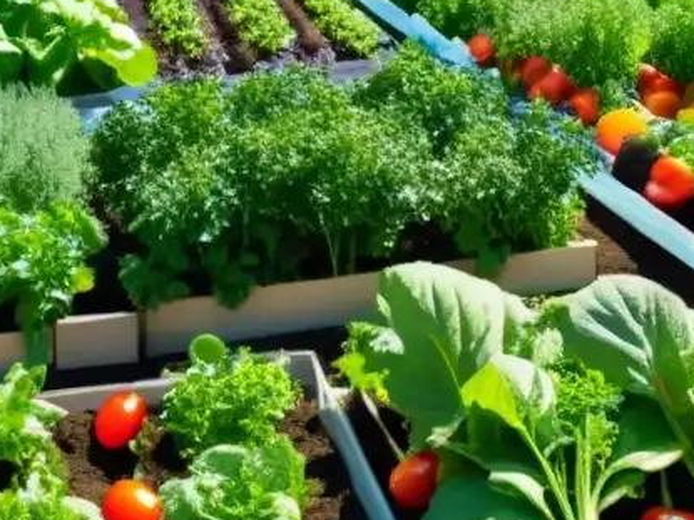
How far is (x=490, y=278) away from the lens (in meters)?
4.57

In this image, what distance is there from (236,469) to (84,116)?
308cm

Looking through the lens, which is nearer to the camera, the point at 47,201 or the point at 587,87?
the point at 47,201

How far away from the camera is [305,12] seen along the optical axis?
735 cm

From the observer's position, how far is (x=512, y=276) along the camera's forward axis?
182 inches

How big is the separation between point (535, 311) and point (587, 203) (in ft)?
5.69

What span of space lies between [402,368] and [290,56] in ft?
10.9

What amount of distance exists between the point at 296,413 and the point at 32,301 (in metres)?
0.76

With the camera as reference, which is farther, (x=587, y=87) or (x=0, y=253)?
(x=587, y=87)

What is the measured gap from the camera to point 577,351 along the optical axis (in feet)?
10.8

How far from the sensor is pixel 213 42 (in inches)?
268

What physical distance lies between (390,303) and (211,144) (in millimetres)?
1283

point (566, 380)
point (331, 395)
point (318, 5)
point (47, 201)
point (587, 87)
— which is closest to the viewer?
point (566, 380)

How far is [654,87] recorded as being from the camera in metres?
5.96

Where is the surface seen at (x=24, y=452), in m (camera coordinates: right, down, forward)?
(-0.62, 0.37, 3.48)

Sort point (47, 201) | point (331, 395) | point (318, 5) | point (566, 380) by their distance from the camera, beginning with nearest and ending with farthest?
point (566, 380) → point (331, 395) → point (47, 201) → point (318, 5)

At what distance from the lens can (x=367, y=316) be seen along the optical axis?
175 inches

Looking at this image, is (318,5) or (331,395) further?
(318,5)

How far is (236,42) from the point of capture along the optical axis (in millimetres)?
6970

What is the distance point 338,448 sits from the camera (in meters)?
3.64

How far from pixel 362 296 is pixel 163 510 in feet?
4.14

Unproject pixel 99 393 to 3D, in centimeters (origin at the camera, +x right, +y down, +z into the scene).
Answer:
(-52, 28, 379)

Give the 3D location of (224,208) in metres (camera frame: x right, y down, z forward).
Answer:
(-0.29, -0.13, 4.27)
